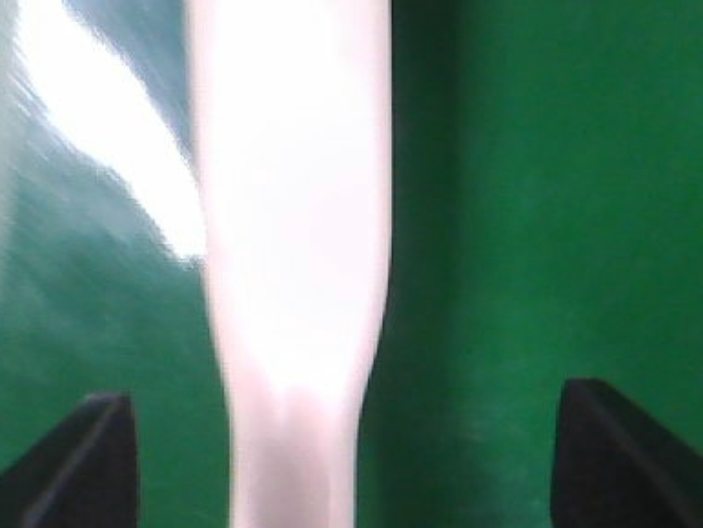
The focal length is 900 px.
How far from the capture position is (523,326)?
22.9 centimetres

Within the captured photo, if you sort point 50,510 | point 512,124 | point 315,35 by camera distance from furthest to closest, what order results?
1. point 512,124
2. point 315,35
3. point 50,510

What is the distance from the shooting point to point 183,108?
0.230 meters

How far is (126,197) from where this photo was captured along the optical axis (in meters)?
0.232

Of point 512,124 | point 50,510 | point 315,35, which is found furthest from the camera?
point 512,124

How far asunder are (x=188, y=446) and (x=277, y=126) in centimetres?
10.3

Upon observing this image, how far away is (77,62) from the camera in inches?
9.07

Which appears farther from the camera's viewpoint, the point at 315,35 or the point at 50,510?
the point at 315,35

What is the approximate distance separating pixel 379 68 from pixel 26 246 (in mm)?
113

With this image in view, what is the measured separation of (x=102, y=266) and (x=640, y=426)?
164 mm

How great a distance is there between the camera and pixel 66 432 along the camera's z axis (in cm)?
10.4

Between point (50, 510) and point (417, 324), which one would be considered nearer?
point (50, 510)

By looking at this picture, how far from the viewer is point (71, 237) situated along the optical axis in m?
0.234

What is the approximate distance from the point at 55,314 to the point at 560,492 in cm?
15.8

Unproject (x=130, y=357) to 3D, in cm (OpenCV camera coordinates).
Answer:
(-5.8, 2.4, 23.6)

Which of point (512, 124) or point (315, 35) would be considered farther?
point (512, 124)

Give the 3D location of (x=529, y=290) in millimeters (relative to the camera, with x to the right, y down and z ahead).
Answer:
(45, 7, 229)

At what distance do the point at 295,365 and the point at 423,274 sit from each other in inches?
2.52

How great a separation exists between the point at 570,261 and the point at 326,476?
8.9cm

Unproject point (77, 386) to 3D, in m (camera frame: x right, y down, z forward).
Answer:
(-0.072, 0.032, 0.237)

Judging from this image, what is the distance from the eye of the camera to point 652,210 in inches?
8.87

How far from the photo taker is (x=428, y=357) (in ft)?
0.759

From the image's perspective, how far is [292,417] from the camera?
17.6cm
